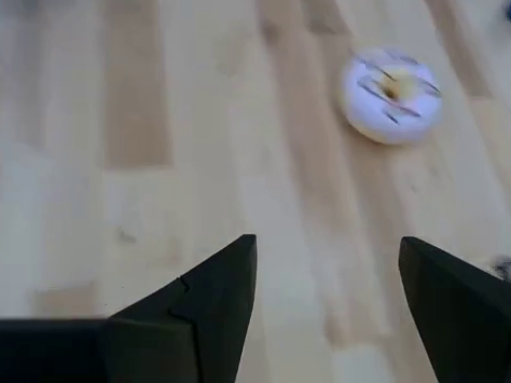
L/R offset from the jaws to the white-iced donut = right by 6.3 centimeters
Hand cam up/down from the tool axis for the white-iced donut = up
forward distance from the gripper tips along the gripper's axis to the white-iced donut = 18.3 centimeters
